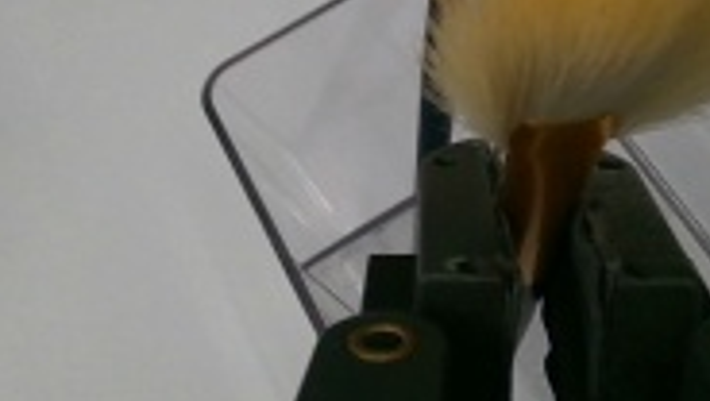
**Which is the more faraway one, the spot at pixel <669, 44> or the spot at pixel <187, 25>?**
The spot at pixel <187, 25>, by depth.

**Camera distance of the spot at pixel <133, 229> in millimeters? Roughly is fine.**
It's about 280mm away.

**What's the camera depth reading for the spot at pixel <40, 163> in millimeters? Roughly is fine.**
Close to 301mm.

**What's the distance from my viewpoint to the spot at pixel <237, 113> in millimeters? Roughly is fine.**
About 168mm.

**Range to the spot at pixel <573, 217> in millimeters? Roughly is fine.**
The camera is 89mm from the spot at pixel <573, 217>.

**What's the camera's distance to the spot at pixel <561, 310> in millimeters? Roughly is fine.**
Depth: 88mm.

